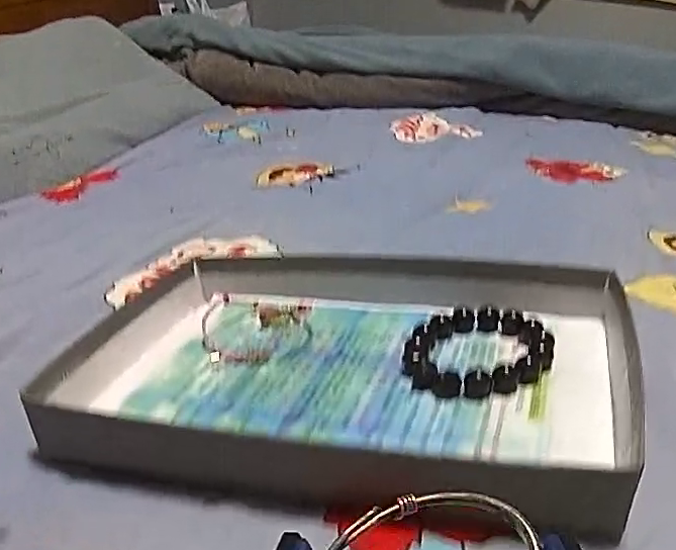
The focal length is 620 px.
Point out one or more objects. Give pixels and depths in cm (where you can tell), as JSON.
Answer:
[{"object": "rolled blanket", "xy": [582, 85], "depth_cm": 106.8}, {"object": "shallow grey tray", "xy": [329, 459], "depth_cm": 22.9}, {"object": "black bead bracelet", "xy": [478, 353]}, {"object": "grey pillow", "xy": [26, 105], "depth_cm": 95.1}]

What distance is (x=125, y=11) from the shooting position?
1680 millimetres

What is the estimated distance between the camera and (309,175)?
76.7 centimetres

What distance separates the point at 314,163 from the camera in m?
0.818

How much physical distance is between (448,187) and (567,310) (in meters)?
0.341

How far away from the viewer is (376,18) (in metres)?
2.317

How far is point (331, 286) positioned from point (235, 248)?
0.502 ft

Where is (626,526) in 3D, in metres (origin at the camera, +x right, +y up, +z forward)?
(0.112, -0.095, 0.208)

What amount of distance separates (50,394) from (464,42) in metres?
1.082

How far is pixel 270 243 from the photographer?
55.2 centimetres

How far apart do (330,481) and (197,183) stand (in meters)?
0.615

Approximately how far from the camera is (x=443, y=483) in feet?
0.711

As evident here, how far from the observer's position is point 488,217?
22.83 inches

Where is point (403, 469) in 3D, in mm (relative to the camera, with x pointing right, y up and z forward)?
(24, -71, 220)

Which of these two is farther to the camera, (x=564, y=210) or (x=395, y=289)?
(x=564, y=210)

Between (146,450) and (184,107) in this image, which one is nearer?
(146,450)

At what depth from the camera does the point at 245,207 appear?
67.0 cm

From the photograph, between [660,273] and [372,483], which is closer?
[372,483]
